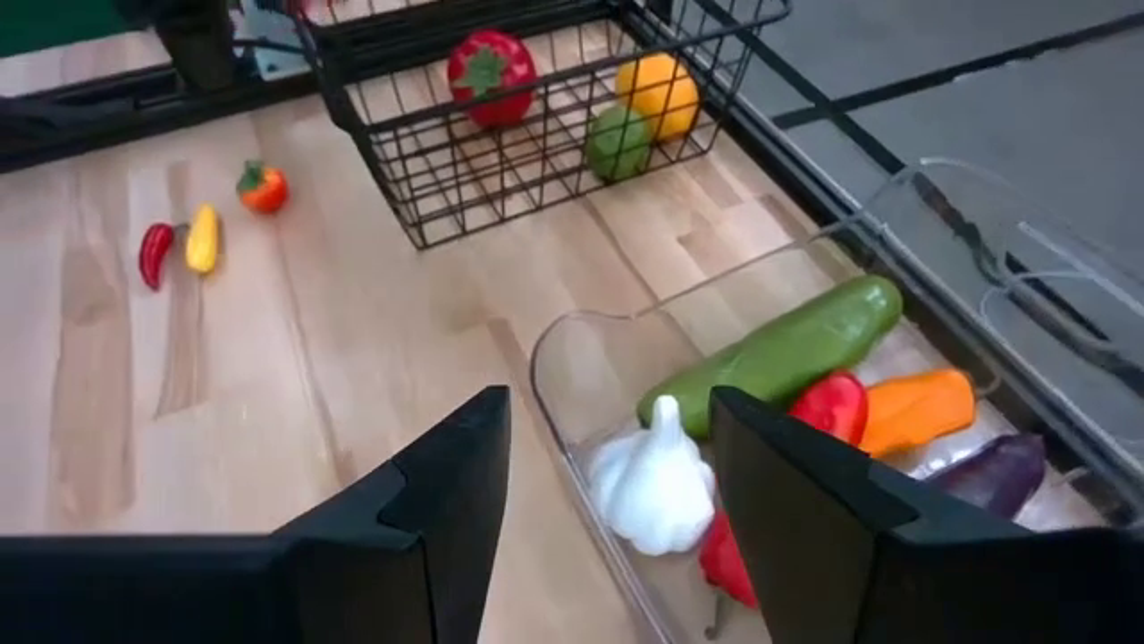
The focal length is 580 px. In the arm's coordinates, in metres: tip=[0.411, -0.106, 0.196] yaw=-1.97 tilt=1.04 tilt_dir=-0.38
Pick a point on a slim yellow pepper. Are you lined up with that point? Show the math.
Slim yellow pepper: pixel (204, 229)
Going straight down, the gripper lands at: (606, 630)
Error right in the image ≈ -0.269 m
Error up in the image ≈ 0.241 m
Image right, in the arm's axes = (cos(yaw), sin(yaw)) = (cos(-1.97), sin(-1.97)) = (-0.389, -0.921)
Image up, in the arm's axes = (-sin(yaw), cos(yaw)) = (0.921, -0.389)
Move = error right · image right + error up · image up = -0.269 · (-0.389, -0.921) + 0.241 · (0.921, -0.389) = (0.327, 0.154) m
Goal = tip + move = (0.411, -0.106) + (0.327, 0.154) = (0.738, 0.048) m
Length of the move = √(0.327² + 0.154²) = 0.361 m
Lined up (within 0.02 m)? 0.361 ≥ 0.02, so no
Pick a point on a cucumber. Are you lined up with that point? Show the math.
Cucumber: pixel (815, 340)
Going straight down, the gripper lands at: (606, 630)
Error right in the image ≈ 0.112 m
Error up in the image ≈ 0.124 m
Image right, in the arm's axes = (cos(yaw), sin(yaw)) = (cos(-1.97), sin(-1.97)) = (-0.389, -0.921)
Image up, in the arm's axes = (-sin(yaw), cos(yaw)) = (0.921, -0.389)
Move = error right · image right + error up · image up = 0.112 · (-0.389, -0.921) + 0.124 · (0.921, -0.389) = (0.071, -0.151) m
Goal = tip + move = (0.411, -0.106) + (0.071, -0.151) = (0.482, -0.257) m
Length of the move = √(0.071² + (-0.151)²) = 0.167 m
Lined up (within 0.02 m)? 0.167 ≥ 0.02, so no
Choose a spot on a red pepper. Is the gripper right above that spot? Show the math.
Red pepper: pixel (156, 242)
Going straight down, the gripper lands at: (606, 630)
Error right in the image ≈ -0.301 m
Error up in the image ≈ 0.231 m
Image right, in the arm's axes = (cos(yaw), sin(yaw)) = (cos(-1.97), sin(-1.97)) = (-0.389, -0.921)
Image up, in the arm's axes = (-sin(yaw), cos(yaw)) = (0.921, -0.389)
Move = error right · image right + error up · image up = -0.301 · (-0.389, -0.921) + 0.231 · (0.921, -0.389) = (0.330, 0.187) m
Goal = tip + move = (0.411, -0.106) + (0.330, 0.187) = (0.741, 0.081) m
Length of the move = √(0.330² + 0.187²) = 0.379 m
Lined up (within 0.02 m)? 0.379 ≥ 0.02, so no
